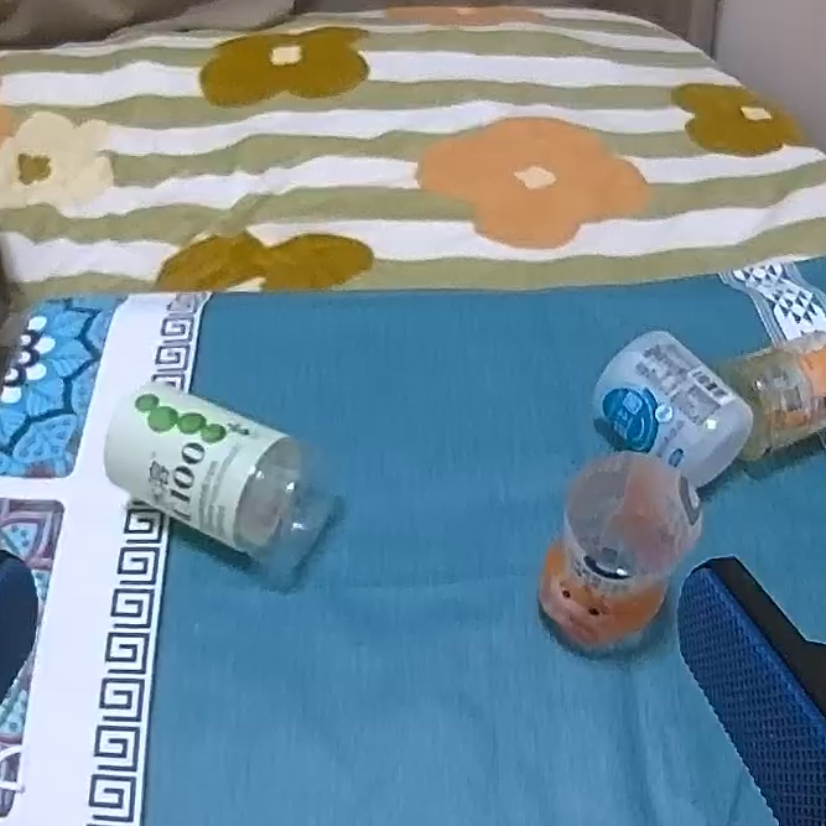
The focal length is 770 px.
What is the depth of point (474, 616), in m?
0.352
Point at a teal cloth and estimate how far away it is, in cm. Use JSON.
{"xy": [430, 697], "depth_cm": 32.3}
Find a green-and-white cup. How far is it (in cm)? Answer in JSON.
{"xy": [213, 468], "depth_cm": 34.7}
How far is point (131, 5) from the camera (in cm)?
133.0
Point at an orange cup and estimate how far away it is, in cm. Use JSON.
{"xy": [609, 561], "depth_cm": 27.8}
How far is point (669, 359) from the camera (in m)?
0.388
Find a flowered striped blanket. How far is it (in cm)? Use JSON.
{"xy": [244, 165], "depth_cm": 96.8}
